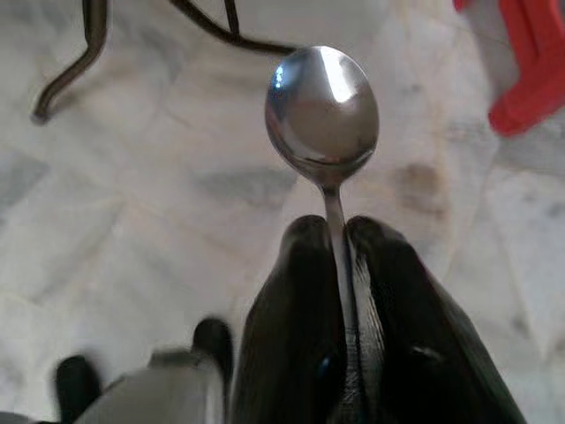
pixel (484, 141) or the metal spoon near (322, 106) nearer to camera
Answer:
metal spoon near (322, 106)
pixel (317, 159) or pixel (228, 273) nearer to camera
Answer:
pixel (317, 159)
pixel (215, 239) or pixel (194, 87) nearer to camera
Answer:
pixel (215, 239)
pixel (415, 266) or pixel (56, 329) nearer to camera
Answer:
pixel (415, 266)
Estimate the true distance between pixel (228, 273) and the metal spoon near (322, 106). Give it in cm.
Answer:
58.0
